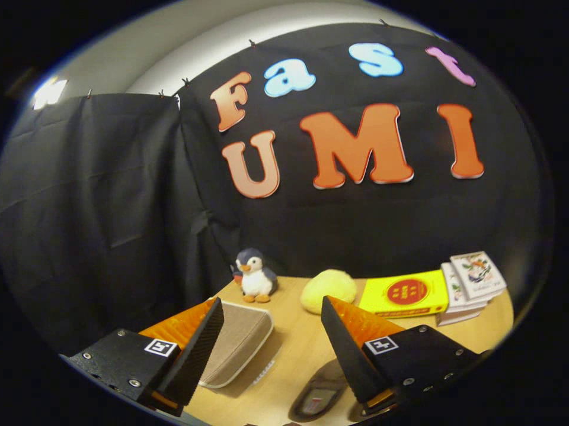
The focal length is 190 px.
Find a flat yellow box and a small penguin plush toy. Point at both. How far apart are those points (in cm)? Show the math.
Flat yellow box: at (405, 294), depth: about 42.6 cm
Small penguin plush toy: at (255, 276), depth: about 67.7 cm
Gap across the image: about 44.4 cm
Depth gap = 67.7 - 42.6 = 25.1 cm
Distance = sqrt(gap across the image^2 + depth gap^2) = sqrt(44.4^2 + 25.1^2) = 51.0 cm
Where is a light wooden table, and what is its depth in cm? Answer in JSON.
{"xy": [298, 349], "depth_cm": 39.8}
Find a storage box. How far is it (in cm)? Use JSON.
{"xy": [239, 343], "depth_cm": 29.5}
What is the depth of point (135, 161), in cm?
81.6
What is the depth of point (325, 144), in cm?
65.3
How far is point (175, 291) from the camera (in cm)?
90.9
